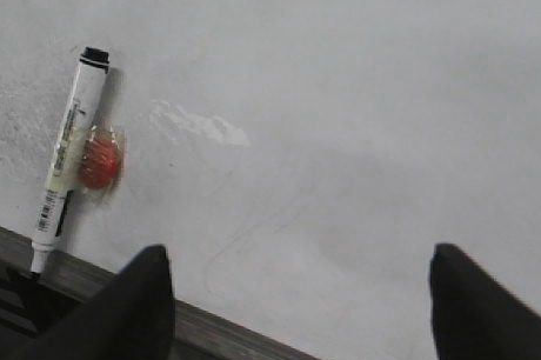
Please say whether the whiteboard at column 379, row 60 lies to the right of the robot's hand. Yes or no?
Yes
Please say whether the marker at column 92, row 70 lies to the right of the robot's hand. Yes or no?
No
Find the gripper-frame vertical offset from the pointing axis to the whiteboard.
You need 4 mm up.
